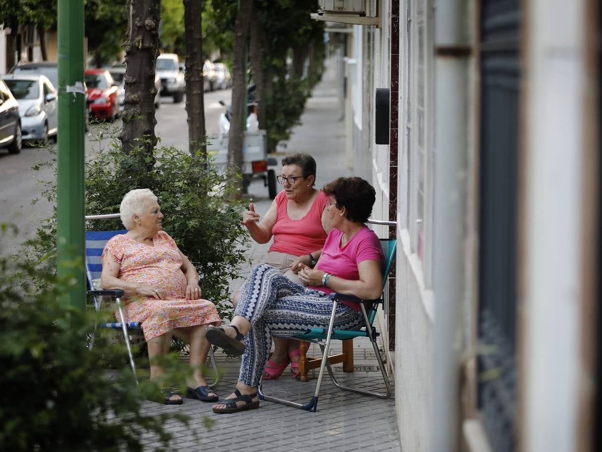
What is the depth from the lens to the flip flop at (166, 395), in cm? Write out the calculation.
Edge pixels: (148, 396), (182, 396)
Real span parallel to the image plane ≈ 19.6 cm
Span in the image = 182 - 148 = 34 px
Focal length ≈ 990 px
Distance = focal length × real span / span in the image = 990 × 19.6 / 34 = 570.7 cm
